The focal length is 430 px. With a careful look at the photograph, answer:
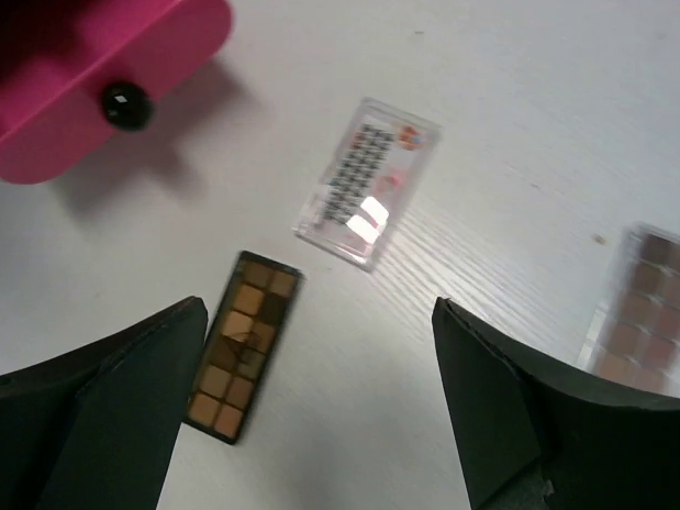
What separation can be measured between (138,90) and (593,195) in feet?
1.005

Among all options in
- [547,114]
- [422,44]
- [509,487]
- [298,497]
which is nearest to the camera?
[509,487]

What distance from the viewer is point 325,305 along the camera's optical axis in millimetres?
311

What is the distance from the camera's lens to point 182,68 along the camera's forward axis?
0.281 m

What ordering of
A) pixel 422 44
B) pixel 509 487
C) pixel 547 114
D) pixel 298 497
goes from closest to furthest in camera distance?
1. pixel 509 487
2. pixel 298 497
3. pixel 547 114
4. pixel 422 44

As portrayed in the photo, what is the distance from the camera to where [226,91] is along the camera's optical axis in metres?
0.359

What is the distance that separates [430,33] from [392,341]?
0.242m

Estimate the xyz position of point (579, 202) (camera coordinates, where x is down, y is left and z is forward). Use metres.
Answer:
(-0.036, -0.167, 0.300)

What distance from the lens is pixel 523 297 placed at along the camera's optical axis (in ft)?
0.960

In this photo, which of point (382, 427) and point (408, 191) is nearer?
point (382, 427)

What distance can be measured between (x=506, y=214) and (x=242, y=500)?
0.272 m

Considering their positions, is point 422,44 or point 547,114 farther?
point 422,44

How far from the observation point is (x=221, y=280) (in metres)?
0.327

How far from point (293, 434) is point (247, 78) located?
282mm

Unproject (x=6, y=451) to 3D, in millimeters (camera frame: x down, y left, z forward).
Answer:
(28, 48, 60)

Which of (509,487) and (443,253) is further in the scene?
(443,253)

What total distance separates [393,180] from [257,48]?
0.546ft

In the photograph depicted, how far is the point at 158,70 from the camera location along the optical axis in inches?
10.58

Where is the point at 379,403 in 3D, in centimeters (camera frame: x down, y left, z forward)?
(10.2, -2.7, 29.3)

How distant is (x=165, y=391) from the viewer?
11.7 cm

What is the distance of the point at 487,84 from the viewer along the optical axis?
32.7 cm

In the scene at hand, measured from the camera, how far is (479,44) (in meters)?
0.334

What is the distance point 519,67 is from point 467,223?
128 mm
